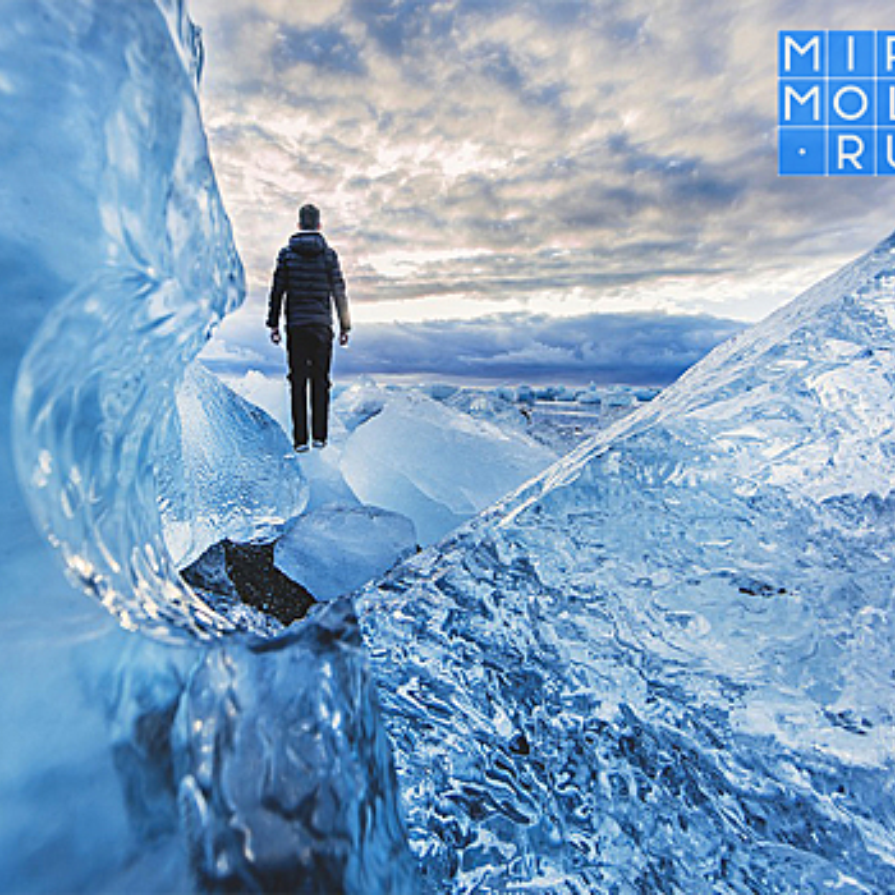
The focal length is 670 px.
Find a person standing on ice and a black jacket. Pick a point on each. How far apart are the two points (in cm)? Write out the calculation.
Person standing on ice: pixel (308, 323), depth: about 492.8 cm
Black jacket: pixel (308, 285), depth: about 490.8 cm
Offset in the image plane: about 27.7 cm
Depth offset = 492.8 - 490.8 = 2.0 cm
Distance = sqrt(offset in the image plane^2 + depth offset^2) = sqrt(27.7^2 + 2.0^2) = 27.8 cm
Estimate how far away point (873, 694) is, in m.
1.690
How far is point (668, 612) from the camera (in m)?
1.793
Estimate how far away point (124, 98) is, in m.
1.501
